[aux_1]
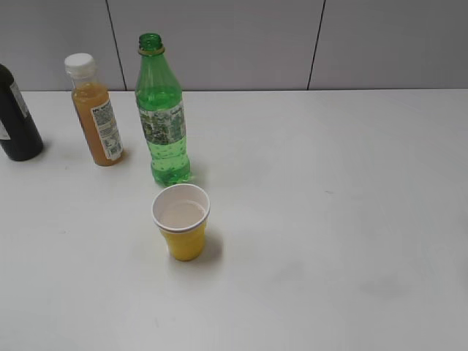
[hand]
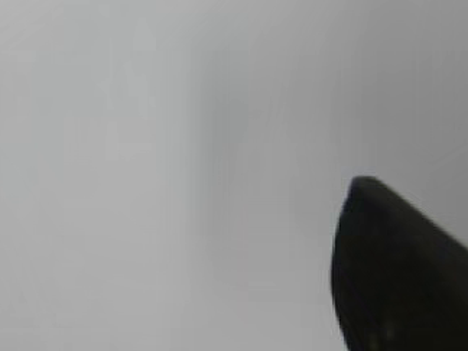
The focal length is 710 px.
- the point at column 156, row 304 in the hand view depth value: 12.9 inches
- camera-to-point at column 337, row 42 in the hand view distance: 11.4 inches
